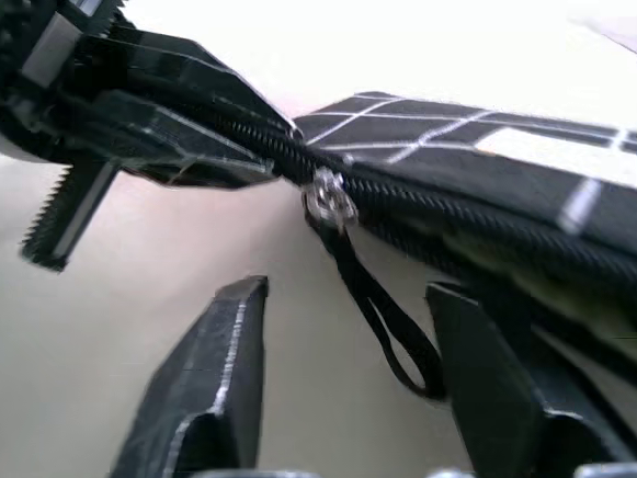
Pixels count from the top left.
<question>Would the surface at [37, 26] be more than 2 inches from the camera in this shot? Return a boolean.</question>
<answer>True</answer>
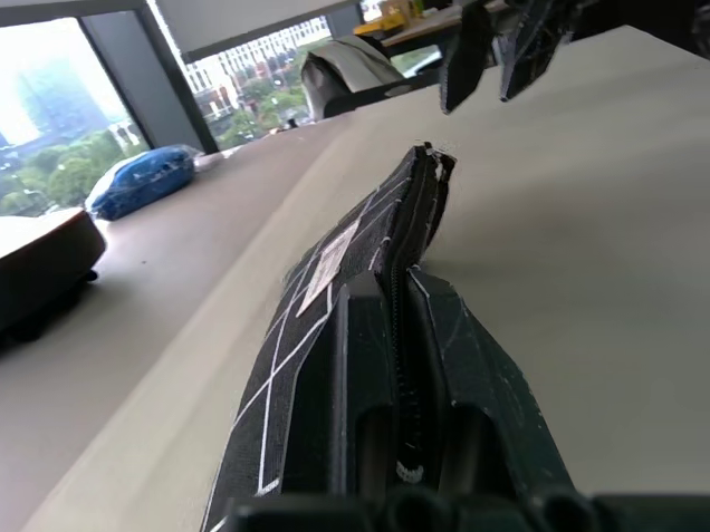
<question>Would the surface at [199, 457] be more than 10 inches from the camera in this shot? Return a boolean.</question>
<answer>False</answer>
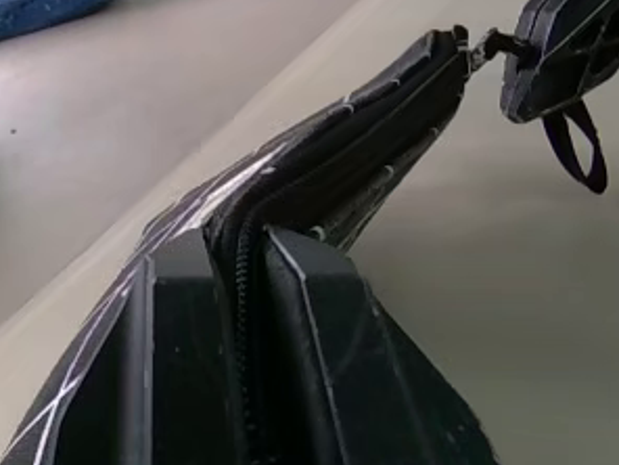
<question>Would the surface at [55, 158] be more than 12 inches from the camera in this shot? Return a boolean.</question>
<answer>True</answer>
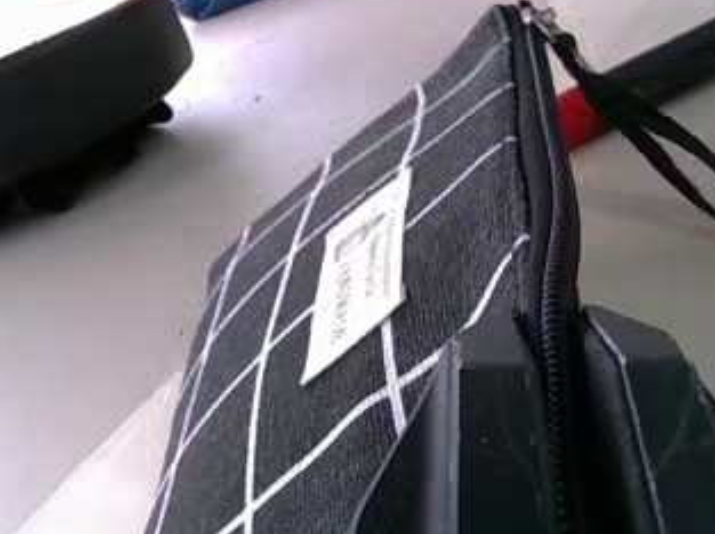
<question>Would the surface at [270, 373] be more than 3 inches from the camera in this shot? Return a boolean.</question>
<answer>True</answer>
